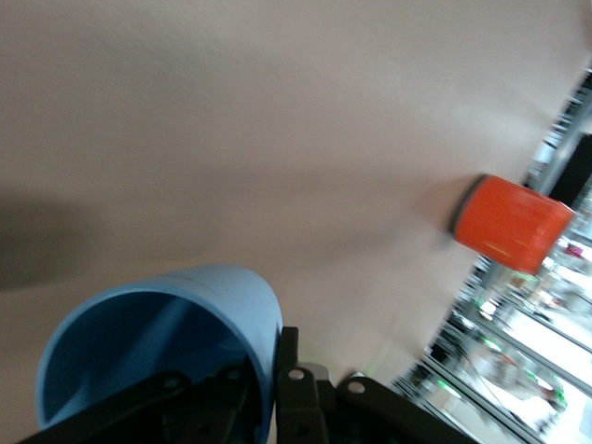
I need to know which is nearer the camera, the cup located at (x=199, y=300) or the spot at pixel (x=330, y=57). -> cup located at (x=199, y=300)
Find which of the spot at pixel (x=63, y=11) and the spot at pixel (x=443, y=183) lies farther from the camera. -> spot at pixel (x=443, y=183)
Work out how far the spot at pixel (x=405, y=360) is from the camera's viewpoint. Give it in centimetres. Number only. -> 124.9
